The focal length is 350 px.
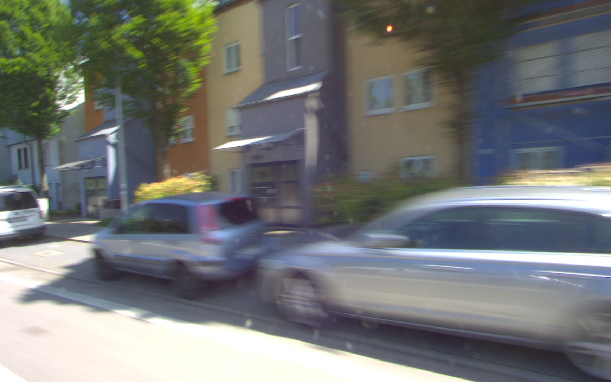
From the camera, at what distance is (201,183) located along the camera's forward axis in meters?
11.5

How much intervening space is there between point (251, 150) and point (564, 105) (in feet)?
29.5

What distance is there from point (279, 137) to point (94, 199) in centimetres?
1260

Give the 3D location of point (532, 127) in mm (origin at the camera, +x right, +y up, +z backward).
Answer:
(6264, 1686, -9709)

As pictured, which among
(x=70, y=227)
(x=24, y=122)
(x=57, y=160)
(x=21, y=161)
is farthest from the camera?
(x=21, y=161)

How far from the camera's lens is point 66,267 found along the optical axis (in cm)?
783

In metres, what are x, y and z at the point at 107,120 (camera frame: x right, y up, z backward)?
(-10.96, 3.73, -19.04)

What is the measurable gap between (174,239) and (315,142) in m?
6.44

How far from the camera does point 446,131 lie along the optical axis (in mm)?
10864

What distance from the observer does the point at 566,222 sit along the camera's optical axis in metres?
2.96

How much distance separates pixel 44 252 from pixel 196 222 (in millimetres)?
7361

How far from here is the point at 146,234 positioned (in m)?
5.65

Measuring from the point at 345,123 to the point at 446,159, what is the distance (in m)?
3.72

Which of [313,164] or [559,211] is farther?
[313,164]

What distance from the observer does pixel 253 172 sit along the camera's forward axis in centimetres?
1213

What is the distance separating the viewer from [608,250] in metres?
2.77

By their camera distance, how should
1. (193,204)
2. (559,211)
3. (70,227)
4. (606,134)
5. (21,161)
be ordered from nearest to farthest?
1. (559,211)
2. (193,204)
3. (606,134)
4. (70,227)
5. (21,161)

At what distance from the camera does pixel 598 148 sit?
350 inches

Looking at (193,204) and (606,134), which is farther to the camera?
(606,134)

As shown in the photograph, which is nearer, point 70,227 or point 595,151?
point 595,151

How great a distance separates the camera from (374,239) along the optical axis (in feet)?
11.5

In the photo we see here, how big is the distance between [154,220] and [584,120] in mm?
10551

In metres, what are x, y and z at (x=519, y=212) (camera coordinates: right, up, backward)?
(1.94, -0.19, -3.16)
